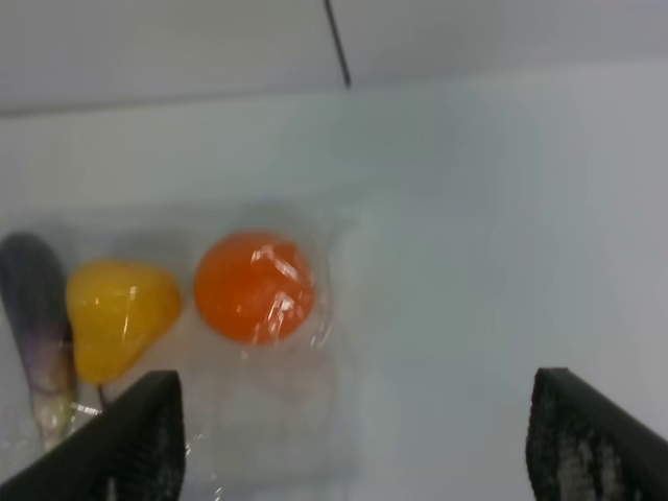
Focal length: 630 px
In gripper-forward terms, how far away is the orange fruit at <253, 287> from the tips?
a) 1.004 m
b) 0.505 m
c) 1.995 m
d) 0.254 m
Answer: d
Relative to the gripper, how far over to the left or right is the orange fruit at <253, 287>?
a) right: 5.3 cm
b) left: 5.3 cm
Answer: b
